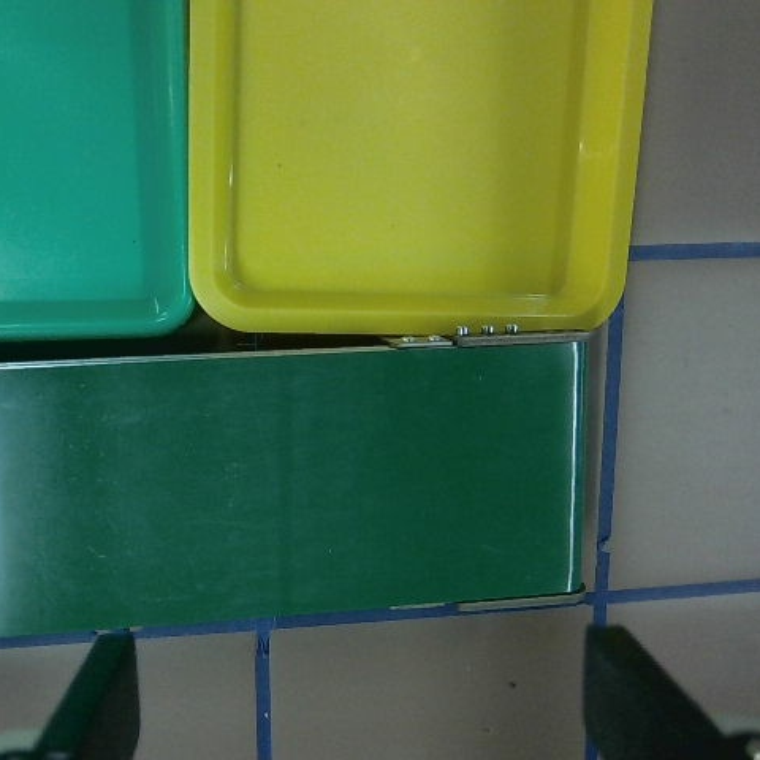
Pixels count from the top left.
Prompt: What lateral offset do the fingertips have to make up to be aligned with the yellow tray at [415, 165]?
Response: About 0.057 m right.

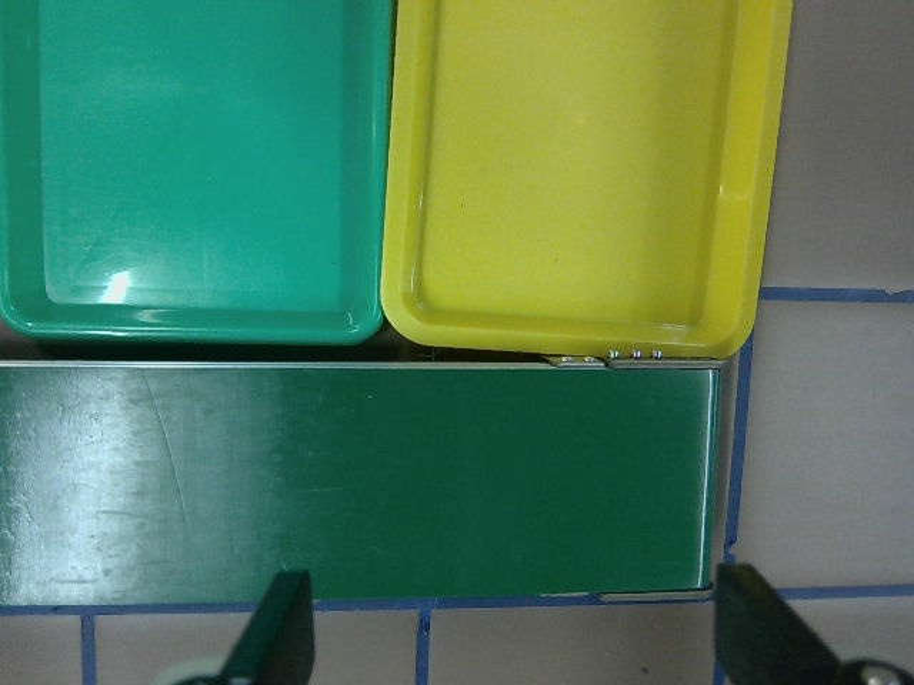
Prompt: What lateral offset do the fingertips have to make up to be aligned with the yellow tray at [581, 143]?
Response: About 0.073 m right.

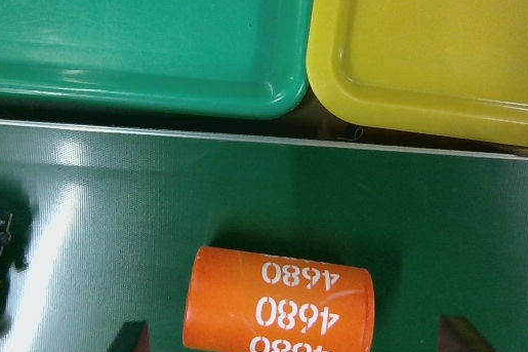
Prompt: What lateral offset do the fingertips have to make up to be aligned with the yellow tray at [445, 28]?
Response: About 0.103 m right.

